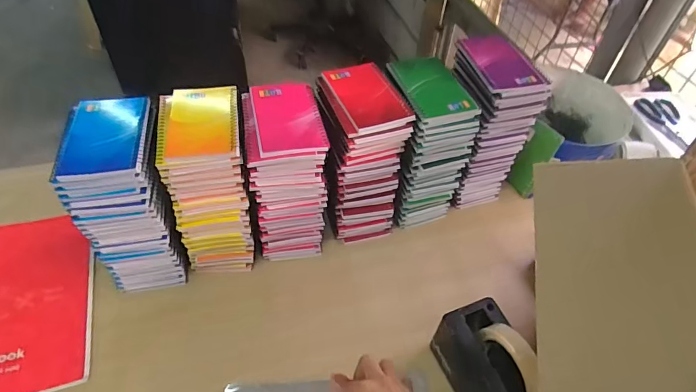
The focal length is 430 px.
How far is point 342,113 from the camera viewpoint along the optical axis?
56.4cm

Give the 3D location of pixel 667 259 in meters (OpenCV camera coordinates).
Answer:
(0.283, 0.056, 0.379)

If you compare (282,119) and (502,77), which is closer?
(282,119)

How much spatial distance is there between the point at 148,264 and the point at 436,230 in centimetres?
46.0

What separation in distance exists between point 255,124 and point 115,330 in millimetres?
342

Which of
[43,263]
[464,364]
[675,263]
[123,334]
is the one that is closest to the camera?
[675,263]

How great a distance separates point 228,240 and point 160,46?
5.750ft

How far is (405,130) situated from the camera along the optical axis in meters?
0.57

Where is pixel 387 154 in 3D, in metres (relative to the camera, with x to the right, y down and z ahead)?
(0.055, -0.058, 0.599)

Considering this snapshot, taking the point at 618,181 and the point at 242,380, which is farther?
the point at 242,380

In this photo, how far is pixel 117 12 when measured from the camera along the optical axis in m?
1.88

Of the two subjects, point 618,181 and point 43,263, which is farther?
point 43,263

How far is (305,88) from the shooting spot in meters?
0.59

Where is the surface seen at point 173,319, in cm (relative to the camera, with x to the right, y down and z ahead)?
(-24.4, 17.3, 59.9)

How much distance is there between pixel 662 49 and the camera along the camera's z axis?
3.615 feet

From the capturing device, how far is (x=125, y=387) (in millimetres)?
545

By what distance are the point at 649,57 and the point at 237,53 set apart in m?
1.79

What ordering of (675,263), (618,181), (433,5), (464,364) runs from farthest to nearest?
1. (433,5)
2. (464,364)
3. (618,181)
4. (675,263)

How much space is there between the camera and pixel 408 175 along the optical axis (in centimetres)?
65.4

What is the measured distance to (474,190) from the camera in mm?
758

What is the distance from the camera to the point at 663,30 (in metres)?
1.05

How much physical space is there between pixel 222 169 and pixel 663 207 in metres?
0.46

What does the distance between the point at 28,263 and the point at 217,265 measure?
0.28 metres
